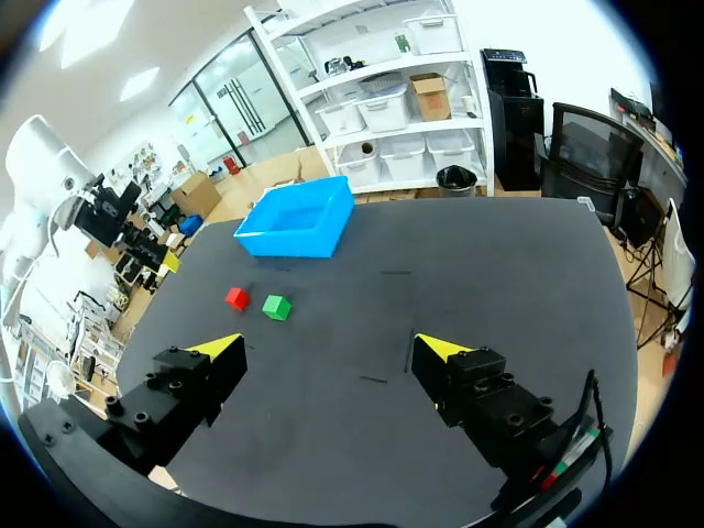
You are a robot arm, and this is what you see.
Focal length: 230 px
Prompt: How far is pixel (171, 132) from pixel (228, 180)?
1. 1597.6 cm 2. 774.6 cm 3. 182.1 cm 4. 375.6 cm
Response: 3

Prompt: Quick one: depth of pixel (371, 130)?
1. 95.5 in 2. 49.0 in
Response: 2

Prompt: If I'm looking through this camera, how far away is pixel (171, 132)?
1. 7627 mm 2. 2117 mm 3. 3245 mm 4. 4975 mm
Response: 3

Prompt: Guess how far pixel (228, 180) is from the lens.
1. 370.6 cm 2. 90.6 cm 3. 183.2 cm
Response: 1

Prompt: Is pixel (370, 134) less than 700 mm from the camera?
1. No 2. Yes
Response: 1

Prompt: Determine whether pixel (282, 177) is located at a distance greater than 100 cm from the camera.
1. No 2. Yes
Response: 2

